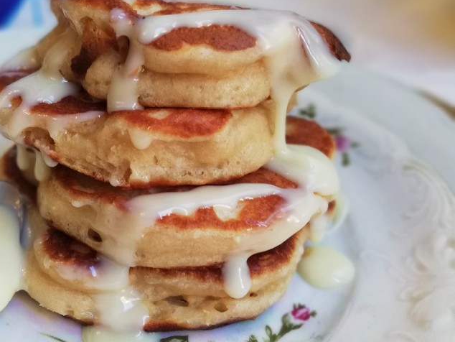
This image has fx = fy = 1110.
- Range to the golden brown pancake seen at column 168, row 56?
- 31.9 centimetres.
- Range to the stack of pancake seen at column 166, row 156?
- 32.7 centimetres.
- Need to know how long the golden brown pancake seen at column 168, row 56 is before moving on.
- 8.9 centimetres.
